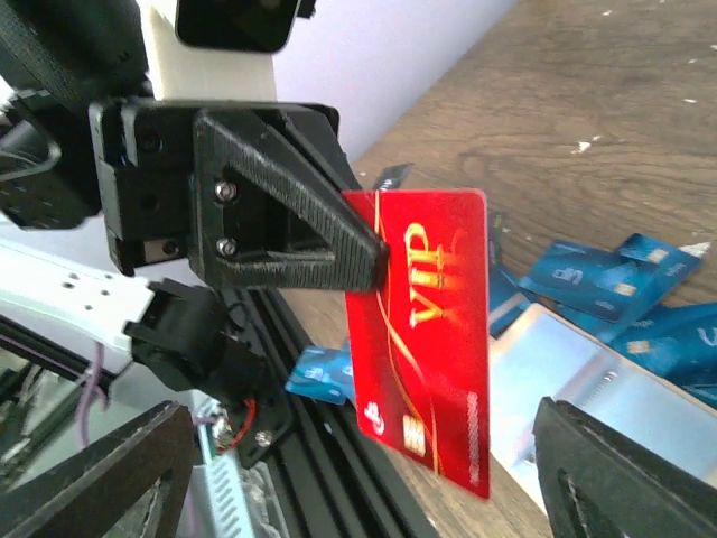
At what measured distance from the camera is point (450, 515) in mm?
283

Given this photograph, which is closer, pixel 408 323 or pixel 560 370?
pixel 408 323

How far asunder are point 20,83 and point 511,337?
33.2 cm

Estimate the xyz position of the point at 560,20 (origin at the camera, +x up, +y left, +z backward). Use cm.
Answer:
(34.0, -28.0, -59.3)

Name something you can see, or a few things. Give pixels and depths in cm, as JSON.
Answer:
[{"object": "card holder", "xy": [595, 388], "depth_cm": 26.7}, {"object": "red credit card", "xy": [430, 335], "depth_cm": 11.9}]

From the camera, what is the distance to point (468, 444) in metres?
0.118

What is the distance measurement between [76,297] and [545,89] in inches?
21.39

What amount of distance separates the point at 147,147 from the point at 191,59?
0.037 meters

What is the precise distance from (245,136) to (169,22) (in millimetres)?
45

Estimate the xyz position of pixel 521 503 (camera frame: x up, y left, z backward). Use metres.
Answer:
(-0.142, -0.100, -0.263)

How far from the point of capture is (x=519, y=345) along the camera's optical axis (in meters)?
0.319

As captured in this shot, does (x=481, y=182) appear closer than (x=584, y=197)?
No

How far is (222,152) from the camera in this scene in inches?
5.55

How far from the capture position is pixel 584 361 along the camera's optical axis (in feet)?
0.923

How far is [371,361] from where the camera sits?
142 mm

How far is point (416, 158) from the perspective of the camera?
23.33 inches

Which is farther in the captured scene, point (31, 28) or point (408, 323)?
point (31, 28)

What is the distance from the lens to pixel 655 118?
1.269 feet
